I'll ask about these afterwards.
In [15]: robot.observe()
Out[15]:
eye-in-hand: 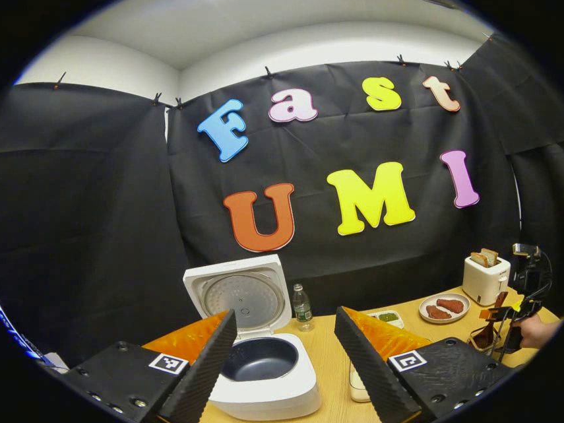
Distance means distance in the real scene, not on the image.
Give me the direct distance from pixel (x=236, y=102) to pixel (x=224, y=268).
35.9 inches.

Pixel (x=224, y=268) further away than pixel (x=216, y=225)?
No.

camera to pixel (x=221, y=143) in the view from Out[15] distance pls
36.1 inches.

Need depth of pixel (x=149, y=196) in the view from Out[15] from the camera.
31.1 inches.

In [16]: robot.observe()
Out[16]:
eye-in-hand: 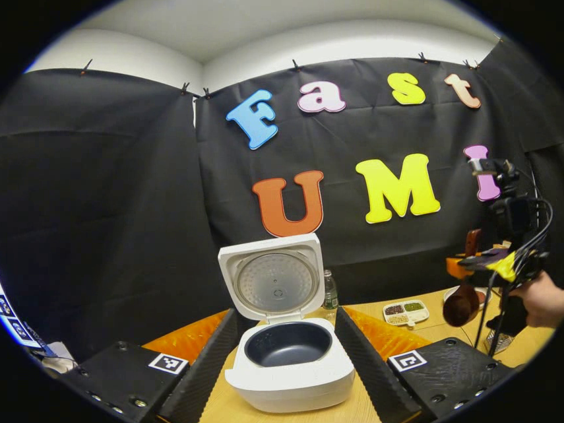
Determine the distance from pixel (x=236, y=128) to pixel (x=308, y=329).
38.9 inches.

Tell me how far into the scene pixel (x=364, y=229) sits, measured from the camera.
30.7 inches.

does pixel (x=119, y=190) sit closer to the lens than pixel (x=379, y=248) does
Yes.

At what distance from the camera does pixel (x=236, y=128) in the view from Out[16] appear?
37.5 inches.

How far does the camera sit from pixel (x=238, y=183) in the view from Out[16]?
37.0 inches.

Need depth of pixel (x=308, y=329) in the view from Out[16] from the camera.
16.8 inches.

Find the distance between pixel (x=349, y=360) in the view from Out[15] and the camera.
15.5 inches.

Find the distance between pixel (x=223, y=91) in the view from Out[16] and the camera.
38.0 inches.

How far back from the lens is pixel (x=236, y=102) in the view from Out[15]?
35.9 inches.

